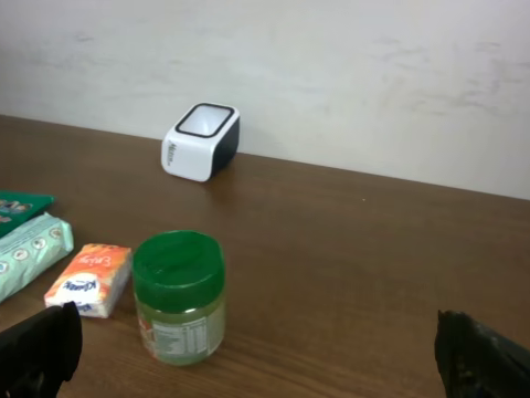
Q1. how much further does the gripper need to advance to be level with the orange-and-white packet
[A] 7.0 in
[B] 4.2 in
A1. A

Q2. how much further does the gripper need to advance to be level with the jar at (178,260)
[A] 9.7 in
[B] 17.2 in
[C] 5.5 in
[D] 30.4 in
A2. C

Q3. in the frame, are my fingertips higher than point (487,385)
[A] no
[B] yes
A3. B

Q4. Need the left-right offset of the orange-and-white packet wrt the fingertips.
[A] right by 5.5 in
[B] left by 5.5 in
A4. B

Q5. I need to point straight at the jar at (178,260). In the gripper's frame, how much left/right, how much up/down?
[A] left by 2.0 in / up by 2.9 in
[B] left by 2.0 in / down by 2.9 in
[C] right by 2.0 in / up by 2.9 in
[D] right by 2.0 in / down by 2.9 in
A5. B

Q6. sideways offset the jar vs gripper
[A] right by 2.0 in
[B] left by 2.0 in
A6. B

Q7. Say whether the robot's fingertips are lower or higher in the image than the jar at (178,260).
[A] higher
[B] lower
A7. B

